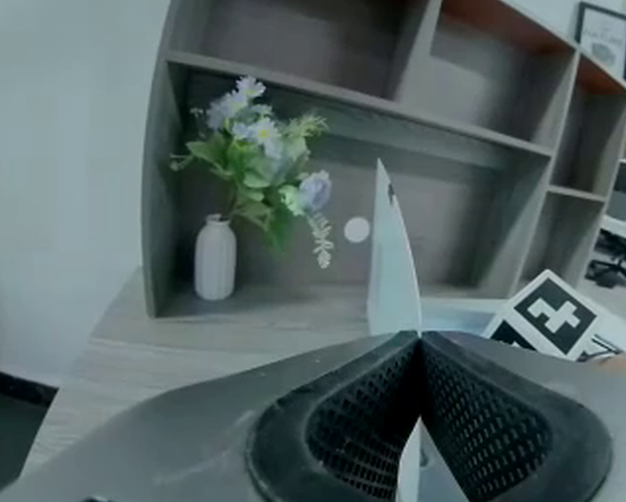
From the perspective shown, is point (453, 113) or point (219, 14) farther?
point (453, 113)

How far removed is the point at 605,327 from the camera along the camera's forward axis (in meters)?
0.448

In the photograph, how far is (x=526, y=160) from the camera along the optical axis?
458 millimetres

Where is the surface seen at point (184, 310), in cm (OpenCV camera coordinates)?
(-19.0, 8.9, 45.5)

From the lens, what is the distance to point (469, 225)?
57.8 cm

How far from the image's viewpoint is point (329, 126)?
0.454 meters

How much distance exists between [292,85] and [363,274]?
38.4 cm

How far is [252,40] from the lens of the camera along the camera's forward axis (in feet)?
1.283

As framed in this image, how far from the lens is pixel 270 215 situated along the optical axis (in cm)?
37.9

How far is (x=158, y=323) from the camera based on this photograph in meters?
0.421

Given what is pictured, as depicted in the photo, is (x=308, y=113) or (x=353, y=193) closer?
(x=308, y=113)

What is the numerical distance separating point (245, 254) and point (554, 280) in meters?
0.457

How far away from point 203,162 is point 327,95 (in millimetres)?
228

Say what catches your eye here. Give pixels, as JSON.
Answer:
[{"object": "folder cover", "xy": [388, 258]}]

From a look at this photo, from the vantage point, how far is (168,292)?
1.547 feet

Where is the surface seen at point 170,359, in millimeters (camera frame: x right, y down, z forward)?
(-177, 134, 374)

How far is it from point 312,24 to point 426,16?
0.597 feet
